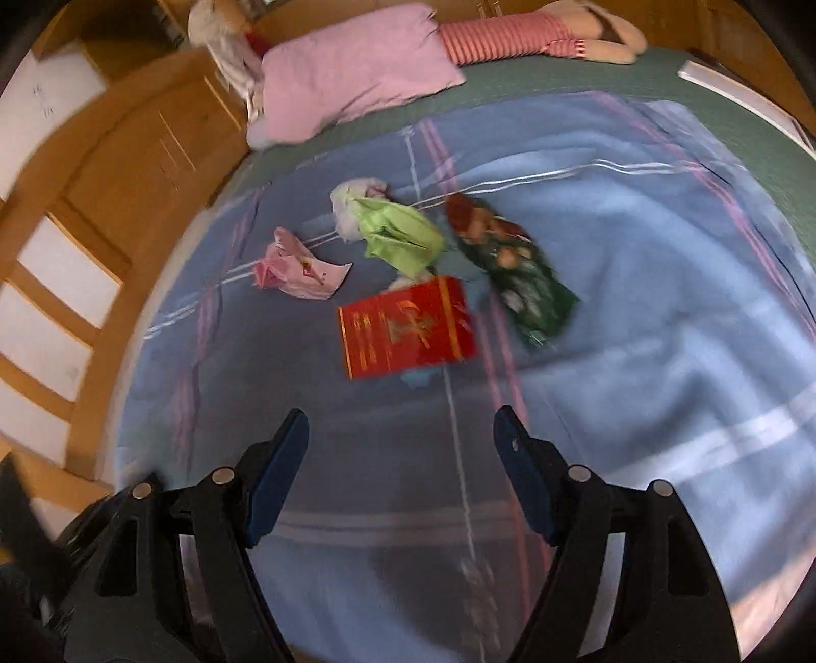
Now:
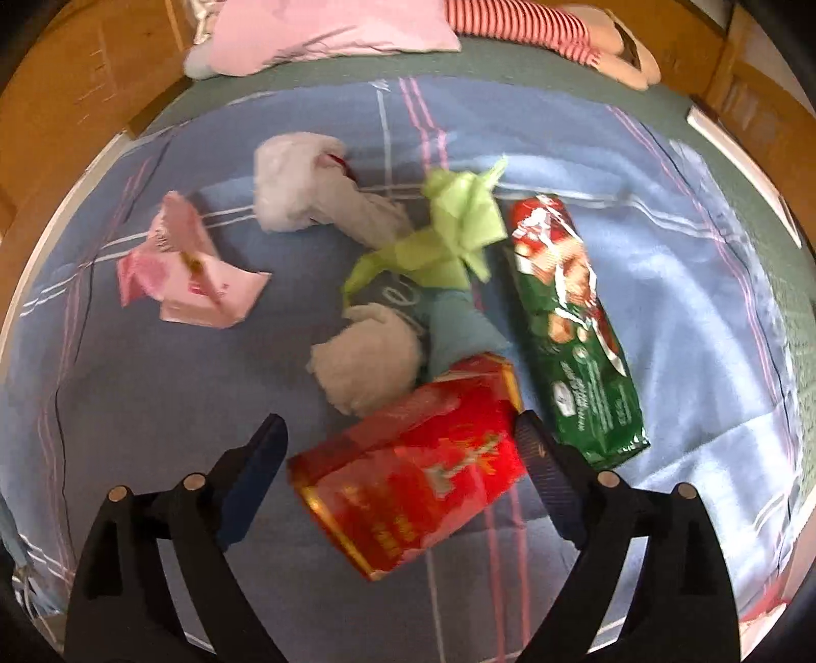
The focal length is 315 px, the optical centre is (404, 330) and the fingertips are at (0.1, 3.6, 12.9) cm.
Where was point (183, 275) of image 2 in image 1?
[299, 267]
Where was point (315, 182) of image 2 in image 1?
[367, 208]
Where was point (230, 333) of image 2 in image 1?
[330, 299]
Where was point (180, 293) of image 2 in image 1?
[298, 276]
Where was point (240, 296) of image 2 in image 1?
[334, 279]
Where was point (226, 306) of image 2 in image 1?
[326, 285]
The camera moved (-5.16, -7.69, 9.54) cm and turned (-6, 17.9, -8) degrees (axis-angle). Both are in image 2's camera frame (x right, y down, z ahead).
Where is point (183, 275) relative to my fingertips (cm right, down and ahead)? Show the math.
Same point in image 1: (299, 267)
Lens distortion: noticeable, but triangulation still works here
With the camera's turn undone = (299, 267) rotated by (6, -17.9, 8) degrees = (182, 192)
Shift in y = 192 − 275 = -83 px
Pixels from centre = 192 − 330 = -138 px
Depth = (focal length × move down − pixels from centre × move ahead) / shift = (315 × (-7.69) − (-138) × 9.54) / (-83) = (-2422.35 − (-1316.52)) / (-83) = -1105.83 / (-83) = 13.3 cm
Right of the camera ≈ -11.6 cm
Down from the camera ≈ -2.9 cm
Offset = (right, down, depth) − fingertips = (-11.6, -2.9, 13.3) − (0.1, 3.6, 12.9) = (-11.7, -6.5, 0.4) cm
Between the fingers? no
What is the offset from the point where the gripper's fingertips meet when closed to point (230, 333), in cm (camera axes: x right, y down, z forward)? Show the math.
Same point in image 1: (330, 299)
Lens distortion: noticeable, but triangulation still works here
With the camera's turn undone = (330, 299) rotated by (6, -17.9, 8) degrees = (220, 239)
Shift in y = 239 − 333 = -94 px
Pixels from centre = 239 − 330 = -91 px
Depth = (focal length × move down − pixels from centre × move ahead) / shift = (315 × (-7.69) − (-91) × 9.54) / (-94) = (-2422.35 − (-868.14)) / (-94) = -1554.21 / (-94) = 16.5 cm
Right of the camera ≈ -10.2 cm
Down from the camera ≈ 0.2 cm
Offset = (right, down, depth) − fingertips = (-10.2, 0.2, 16.5) − (0.1, 3.6, 12.9) = (-10.3, -3.4, 3.6) cm
Between the fingers? no
